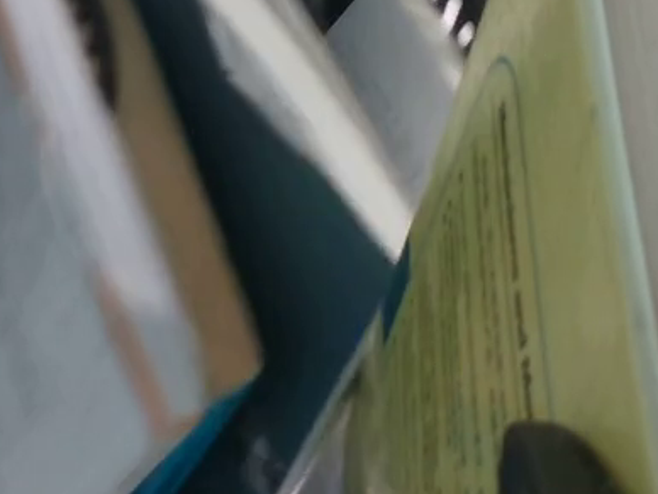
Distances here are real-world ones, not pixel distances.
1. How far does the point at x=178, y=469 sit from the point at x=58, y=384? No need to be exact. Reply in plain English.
I get 8cm.
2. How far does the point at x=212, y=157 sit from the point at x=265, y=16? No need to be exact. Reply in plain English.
I get 5cm.
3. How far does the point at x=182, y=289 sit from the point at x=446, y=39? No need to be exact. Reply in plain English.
I get 18cm.
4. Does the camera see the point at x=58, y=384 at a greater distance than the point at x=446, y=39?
no
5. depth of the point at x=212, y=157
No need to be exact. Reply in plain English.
Close to 35cm.
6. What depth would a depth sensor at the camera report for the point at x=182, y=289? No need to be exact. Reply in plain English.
The camera is 32cm from the point at x=182, y=289.
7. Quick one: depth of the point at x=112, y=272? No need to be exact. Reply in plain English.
Roughly 29cm from the viewpoint.
